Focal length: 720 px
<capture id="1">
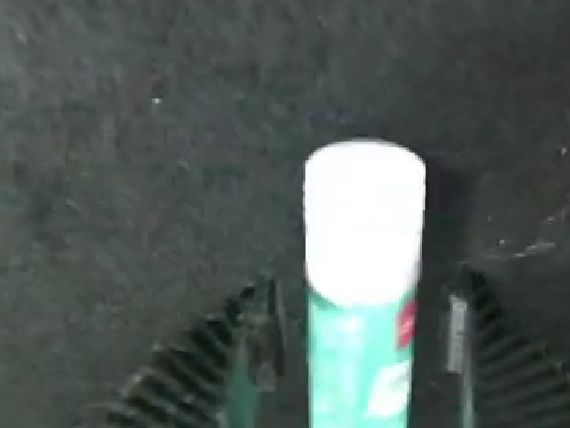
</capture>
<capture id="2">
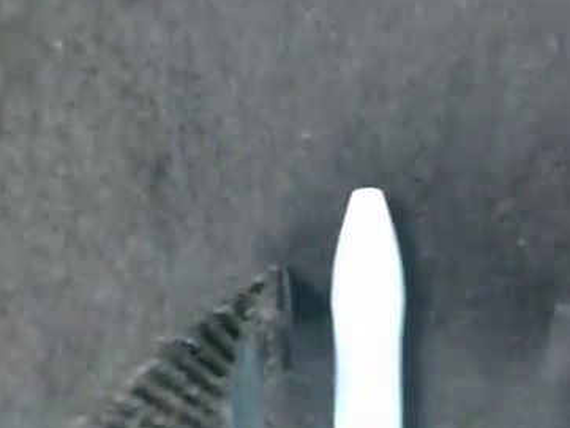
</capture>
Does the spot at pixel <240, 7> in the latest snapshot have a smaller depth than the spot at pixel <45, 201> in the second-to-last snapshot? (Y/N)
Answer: Y
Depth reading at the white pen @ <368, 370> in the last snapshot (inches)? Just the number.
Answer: 4.5
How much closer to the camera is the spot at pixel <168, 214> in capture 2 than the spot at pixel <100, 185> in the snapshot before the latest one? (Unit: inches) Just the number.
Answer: 0.8
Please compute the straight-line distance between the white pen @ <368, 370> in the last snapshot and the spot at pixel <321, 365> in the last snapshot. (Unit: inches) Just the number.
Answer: 0.4
